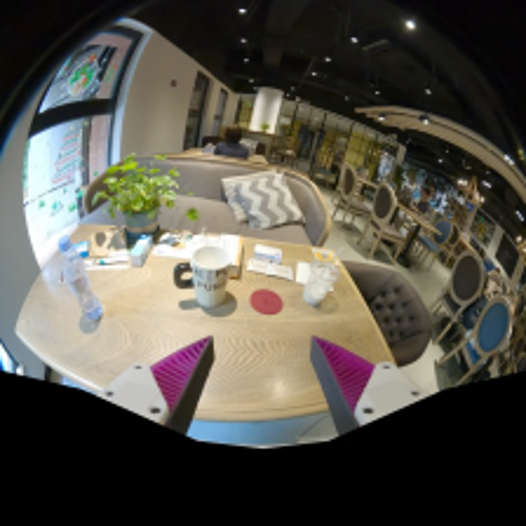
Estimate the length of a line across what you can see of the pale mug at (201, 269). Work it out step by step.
True size: about 14.2 cm
Endpoints: (201, 247), (201, 306)
Apparent size = 306 - 247 = 59 px
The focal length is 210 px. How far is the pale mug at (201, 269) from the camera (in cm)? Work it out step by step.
Distance = focal length * true size / apparent size = 210 * 14.2 / 59 = 50.5 cm
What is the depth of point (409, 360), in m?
0.557
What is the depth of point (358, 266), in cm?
99.2
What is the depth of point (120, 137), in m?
1.260
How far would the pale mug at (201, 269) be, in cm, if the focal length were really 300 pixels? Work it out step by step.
Distance = focal length * true size / apparent size = 300 * 14.2 / 59 = 72.2 cm
